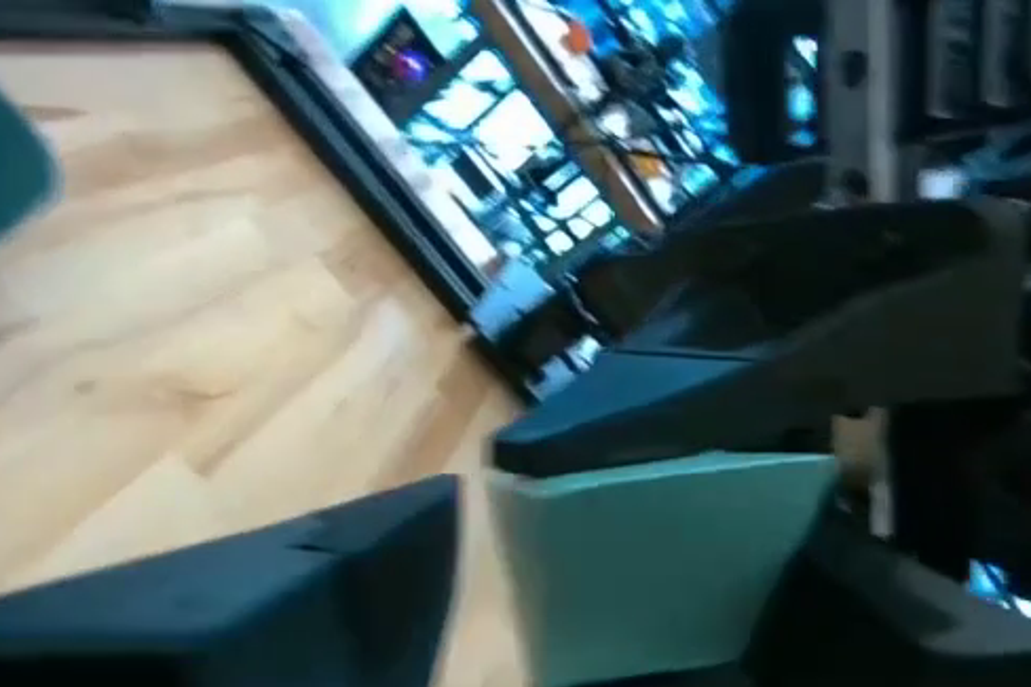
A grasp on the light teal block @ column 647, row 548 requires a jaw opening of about 3.4 cm.
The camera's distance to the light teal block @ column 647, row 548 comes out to 8.2 cm.
